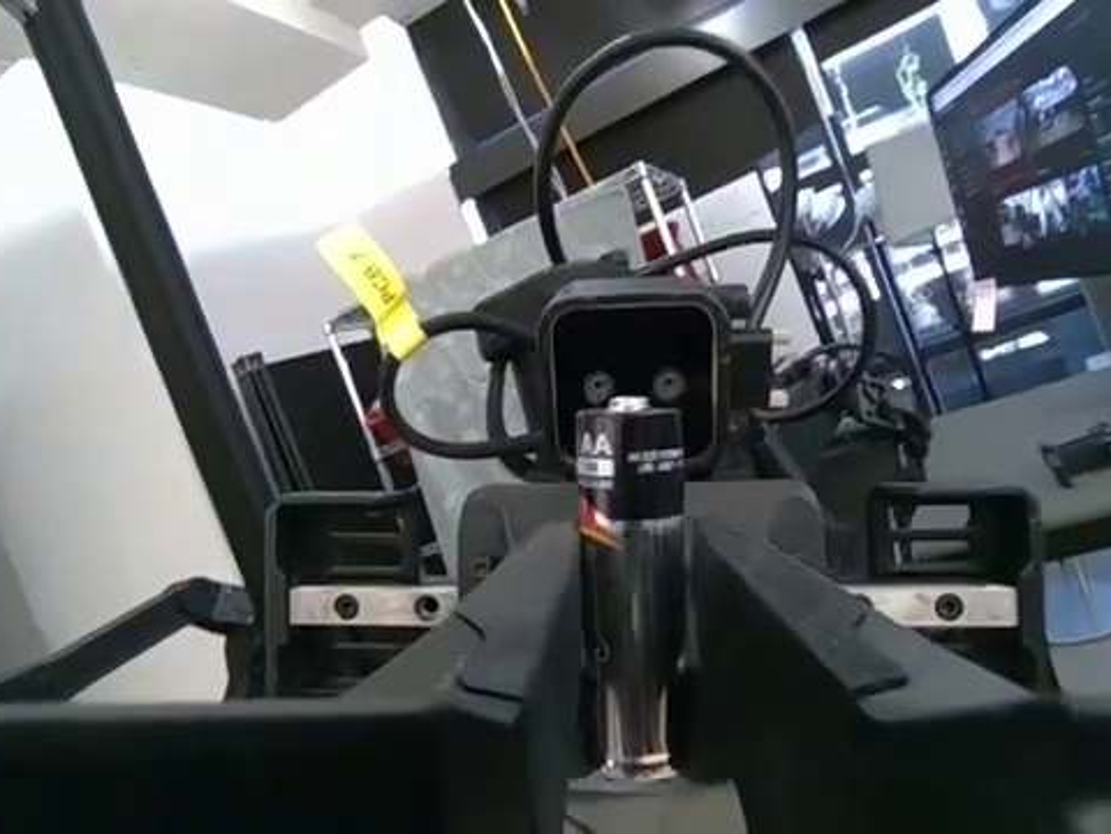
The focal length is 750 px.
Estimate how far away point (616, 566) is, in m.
0.095
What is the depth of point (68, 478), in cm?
303.2
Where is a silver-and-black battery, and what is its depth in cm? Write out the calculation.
Pixel: (630, 432)
Edge pixels: (628, 397), (639, 779)
Size in the image = √((639 - 628)² + (779 - 397)²) = 382 px
True size ≈ 4.9 cm
Depth = focal length · true size / size in the image = 750 · 4.9 / 382 = 9.6 cm
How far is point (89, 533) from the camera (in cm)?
304.8
